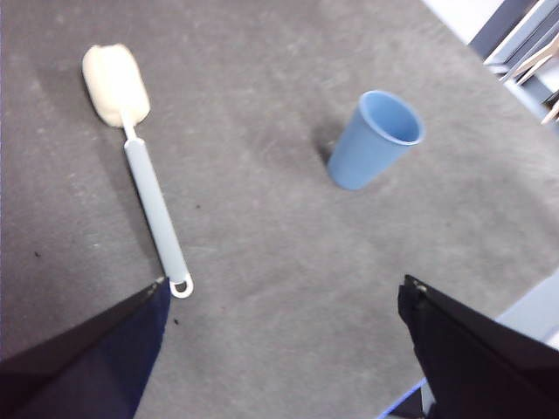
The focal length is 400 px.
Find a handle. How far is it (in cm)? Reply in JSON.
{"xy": [171, 257], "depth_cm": 35.1}
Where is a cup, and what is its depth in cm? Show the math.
Location: (363, 153)
Edge pixels: (327, 168), (408, 104)
Size in pixels = sqrt((408 - 327)**2 + (168 - 104)**2) = 103 px
Actual size ~ 12.3 cm
Depth = focal length * actual size / size in pixels = 400 * 12.3 / 103 = 47.8 cm
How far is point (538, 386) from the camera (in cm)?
7.2
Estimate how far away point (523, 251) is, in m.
0.59
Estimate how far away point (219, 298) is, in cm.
36.4
